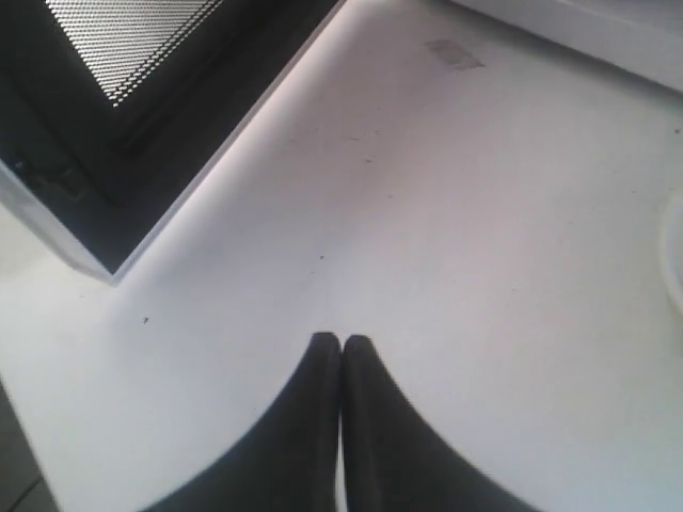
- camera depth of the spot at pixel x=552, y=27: 352 mm
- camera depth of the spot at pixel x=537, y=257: 288 mm
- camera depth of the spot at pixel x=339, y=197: 337 mm
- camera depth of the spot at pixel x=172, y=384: 277 mm
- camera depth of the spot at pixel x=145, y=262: 331 mm
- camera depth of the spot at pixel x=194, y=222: 343 mm
